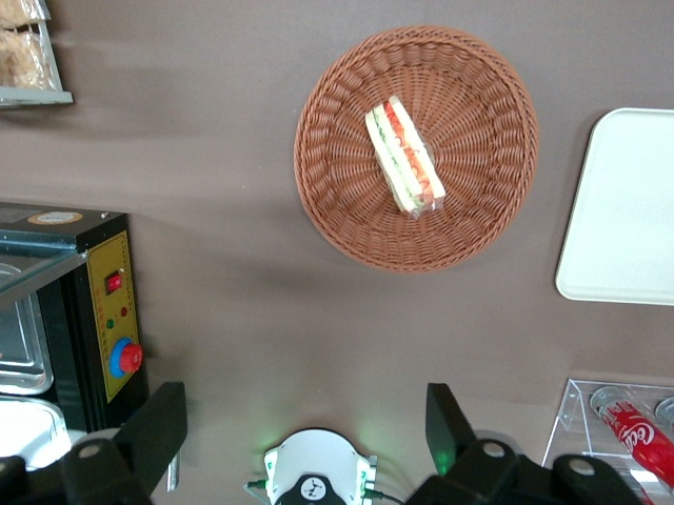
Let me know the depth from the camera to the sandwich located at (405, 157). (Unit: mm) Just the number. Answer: 455
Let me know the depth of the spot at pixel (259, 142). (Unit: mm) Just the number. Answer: 550
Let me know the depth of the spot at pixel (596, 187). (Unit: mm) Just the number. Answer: 546
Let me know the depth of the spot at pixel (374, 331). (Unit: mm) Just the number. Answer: 641
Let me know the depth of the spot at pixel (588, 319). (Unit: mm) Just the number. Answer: 615
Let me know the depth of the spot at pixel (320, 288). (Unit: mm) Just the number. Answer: 620
